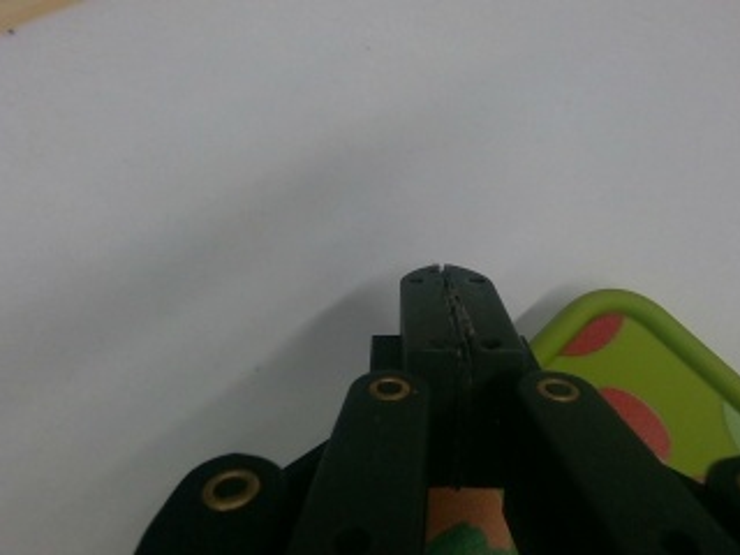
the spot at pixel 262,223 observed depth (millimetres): 129
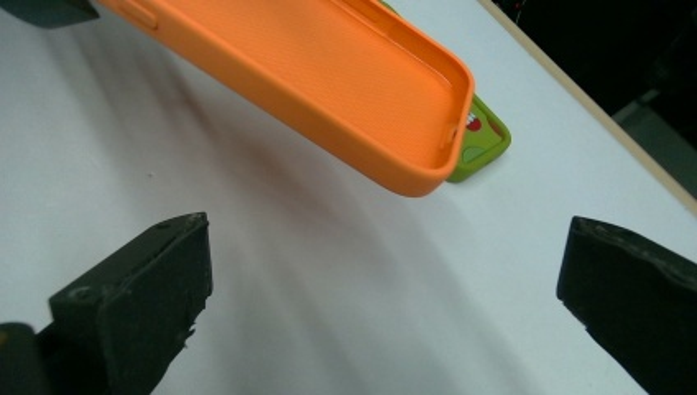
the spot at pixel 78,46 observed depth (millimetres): 165
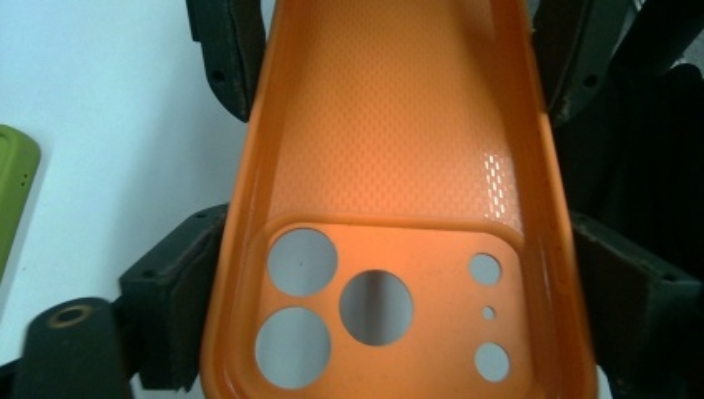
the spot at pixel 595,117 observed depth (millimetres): 307
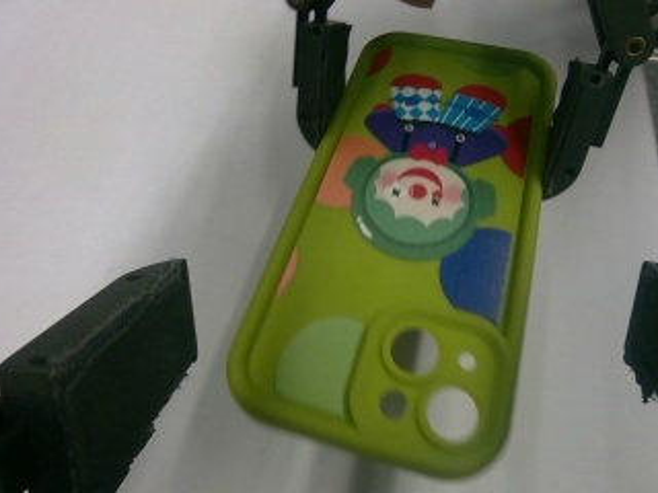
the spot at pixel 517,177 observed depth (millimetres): 141
